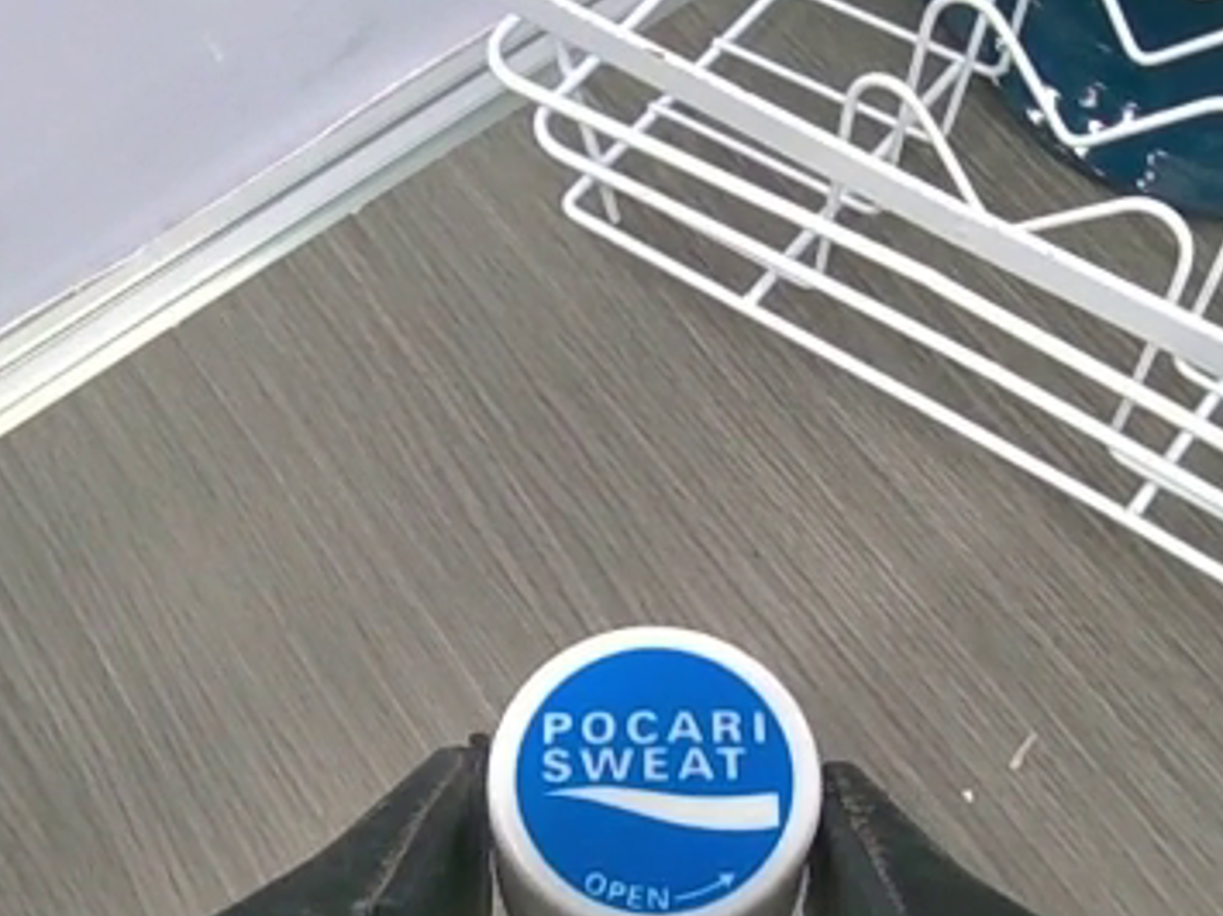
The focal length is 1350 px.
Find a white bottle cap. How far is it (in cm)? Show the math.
Position in the image: (656, 766)
Edges: (490, 809), (818, 809)
Span in the image = 818 - 490 = 328 px
Real span ~ 3.0 cm
Distance = focal length * real span / span in the image = 1350 * 3.0 / 328 = 12.3 cm
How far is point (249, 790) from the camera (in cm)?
34.5
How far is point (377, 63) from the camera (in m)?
0.447
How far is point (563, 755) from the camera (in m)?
0.125
